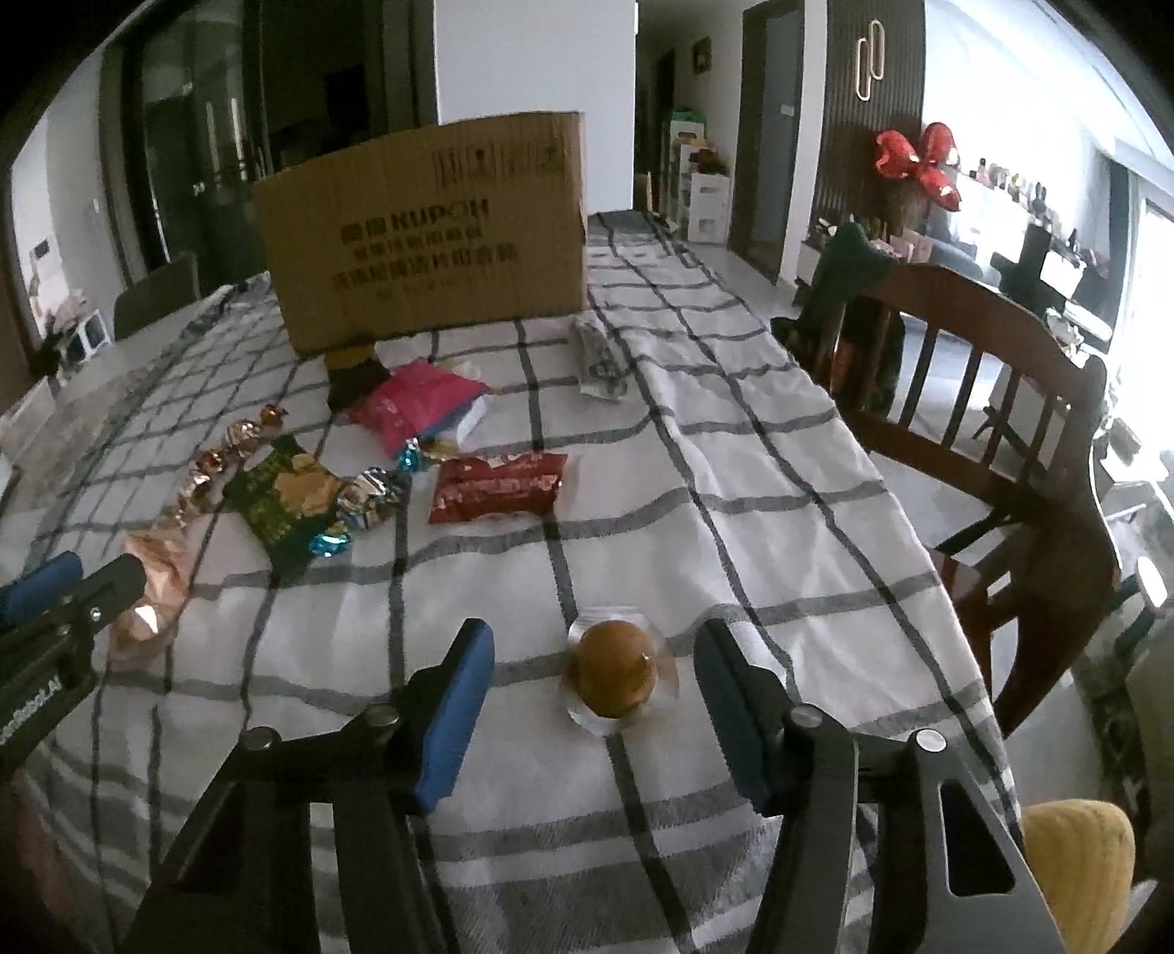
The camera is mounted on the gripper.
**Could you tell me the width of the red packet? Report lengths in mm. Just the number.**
23

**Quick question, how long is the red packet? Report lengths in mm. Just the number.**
48

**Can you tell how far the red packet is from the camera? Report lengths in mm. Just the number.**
164

